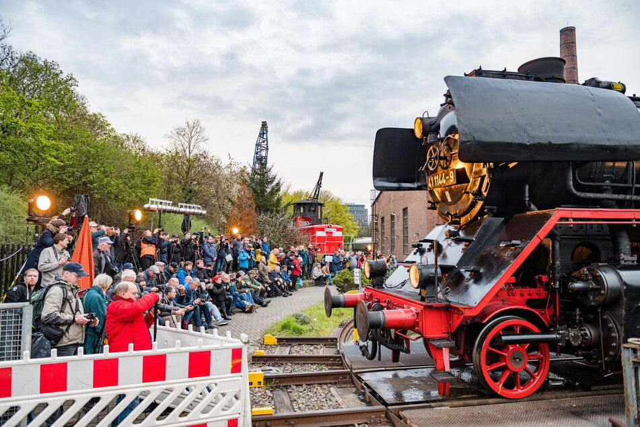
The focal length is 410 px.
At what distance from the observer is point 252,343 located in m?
7.83

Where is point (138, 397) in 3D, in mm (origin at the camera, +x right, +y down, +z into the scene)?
(-1794, 1824, 4109)

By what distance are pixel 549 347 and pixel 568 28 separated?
20069 millimetres

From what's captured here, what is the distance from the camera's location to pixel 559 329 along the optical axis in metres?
4.48

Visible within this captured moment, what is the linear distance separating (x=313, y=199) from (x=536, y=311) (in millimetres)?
36498

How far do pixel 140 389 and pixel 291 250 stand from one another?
1392 centimetres

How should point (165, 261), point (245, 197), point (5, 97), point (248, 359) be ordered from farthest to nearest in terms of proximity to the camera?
point (245, 197) → point (5, 97) → point (165, 261) → point (248, 359)

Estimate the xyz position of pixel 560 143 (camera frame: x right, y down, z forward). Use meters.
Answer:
(2.48, -0.72, 4.27)

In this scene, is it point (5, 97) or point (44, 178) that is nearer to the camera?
point (5, 97)

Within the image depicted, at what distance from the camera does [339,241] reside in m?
29.2

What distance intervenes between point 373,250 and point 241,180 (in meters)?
21.2

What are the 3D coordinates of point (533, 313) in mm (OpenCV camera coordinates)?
(2334, 1093, 4535)

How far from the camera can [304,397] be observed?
15.9 ft

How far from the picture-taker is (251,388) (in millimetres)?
4961

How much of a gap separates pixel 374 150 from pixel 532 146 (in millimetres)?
2759

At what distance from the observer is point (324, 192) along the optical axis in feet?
213

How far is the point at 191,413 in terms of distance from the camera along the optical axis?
3092 mm

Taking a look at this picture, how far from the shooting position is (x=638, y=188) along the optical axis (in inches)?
203

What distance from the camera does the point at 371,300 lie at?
18.7ft

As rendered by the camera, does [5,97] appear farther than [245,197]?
No

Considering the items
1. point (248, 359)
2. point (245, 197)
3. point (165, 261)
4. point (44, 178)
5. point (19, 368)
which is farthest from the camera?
point (245, 197)

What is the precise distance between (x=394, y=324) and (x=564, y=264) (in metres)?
2.14

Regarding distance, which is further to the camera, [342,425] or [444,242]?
[444,242]
